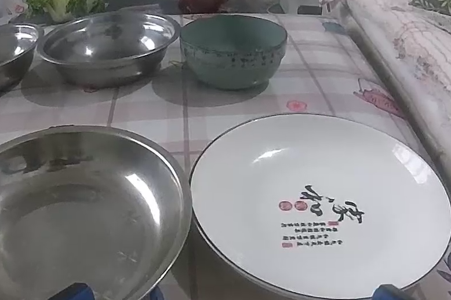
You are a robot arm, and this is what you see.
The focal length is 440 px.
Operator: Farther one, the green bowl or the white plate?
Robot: green bowl
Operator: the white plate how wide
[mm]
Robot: 178
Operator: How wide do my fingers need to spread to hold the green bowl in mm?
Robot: 101
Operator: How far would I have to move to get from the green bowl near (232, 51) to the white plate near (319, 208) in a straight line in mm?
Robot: 180
